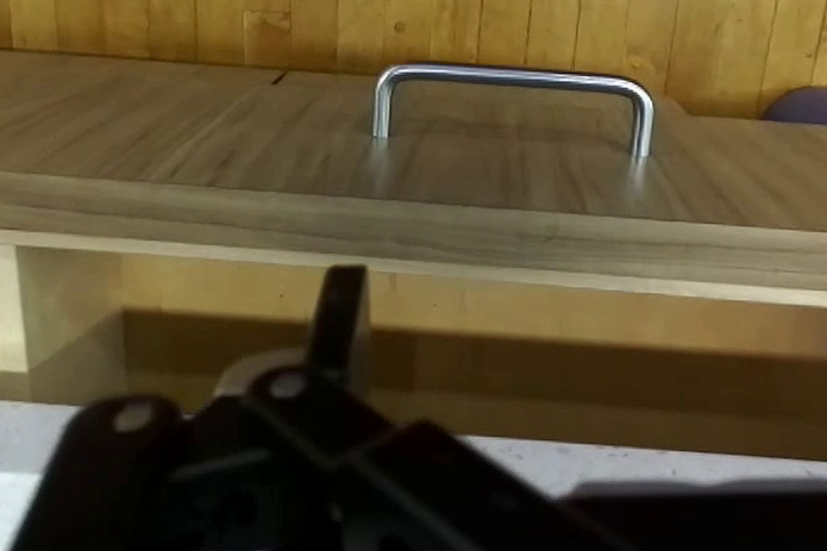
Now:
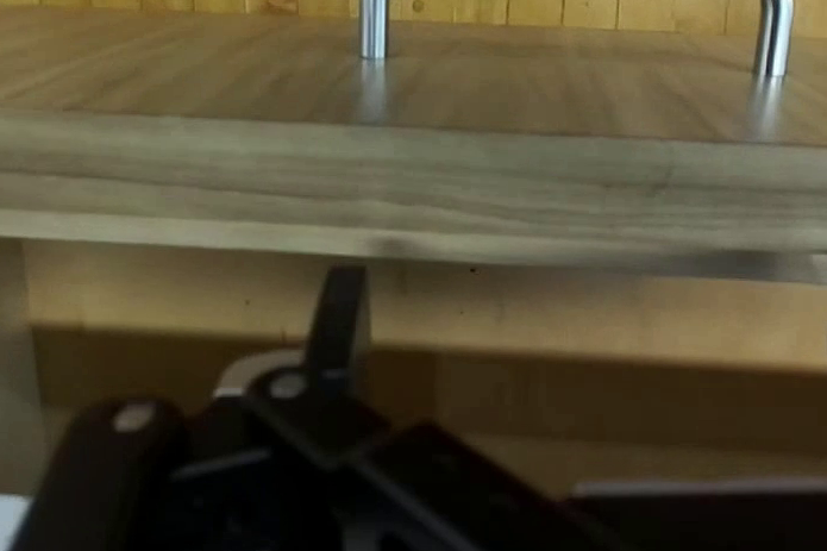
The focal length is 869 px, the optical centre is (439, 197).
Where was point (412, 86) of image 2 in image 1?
[407, 165]
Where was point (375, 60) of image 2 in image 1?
[382, 139]
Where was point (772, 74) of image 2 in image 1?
[640, 156]
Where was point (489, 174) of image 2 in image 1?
[454, 228]
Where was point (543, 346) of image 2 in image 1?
[491, 330]
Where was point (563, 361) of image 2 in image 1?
[505, 340]
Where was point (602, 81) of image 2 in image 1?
[528, 161]
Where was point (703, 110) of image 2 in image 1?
[583, 188]
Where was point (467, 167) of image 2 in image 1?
[441, 224]
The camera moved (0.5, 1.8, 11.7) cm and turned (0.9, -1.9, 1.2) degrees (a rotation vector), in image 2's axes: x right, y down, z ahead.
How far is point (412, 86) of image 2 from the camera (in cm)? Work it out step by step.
Same point in image 1: (407, 165)
Lens distortion: small
With the camera's turn undone = (407, 165) rotated by (-0.9, 1.9, -1.2) degrees = (435, 179)
Disparity in y = 179 − 86 = 93 px
Pixels from centre = 179 − 197 = -18 px
Depth = (focal length × move down − pixels from centre × move ahead) / disparity = (869 × 1.8 − (-18) × 11.7) / 93 = (1564.2 − (-210.6)) / 93 = 1774.8 / 93 = 19.1 cm
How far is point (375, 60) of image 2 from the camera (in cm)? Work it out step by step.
Same point in image 1: (382, 139)
Lens distortion: small
With the camera's turn undone = (382, 139) rotated by (-0.9, 1.9, -1.2) degrees = (410, 154)
Disparity in y = 154 − 60 = 94 px
Pixels from centre = 154 − 197 = -43 px
Depth = (focal length × move down − pixels from centre × move ahead) / disparity = (869 × 1.8 − (-43) × 11.7) / 94 = (1564.2 − (-503.1)) / 94 = 2067.3 / 94 = 22.0 cm
